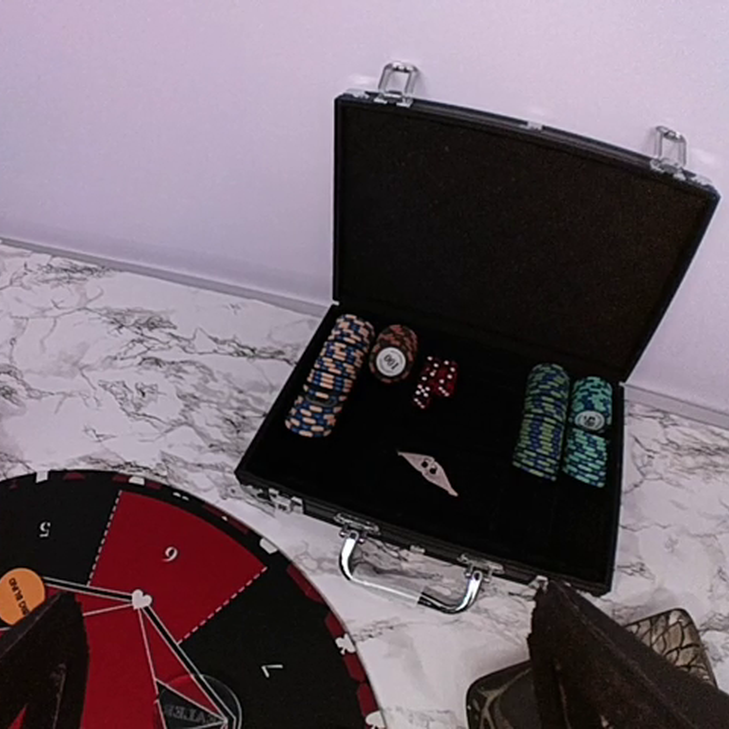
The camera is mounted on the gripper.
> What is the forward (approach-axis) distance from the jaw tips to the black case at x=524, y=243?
Approx. 33.0 cm
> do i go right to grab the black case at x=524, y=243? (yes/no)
Yes
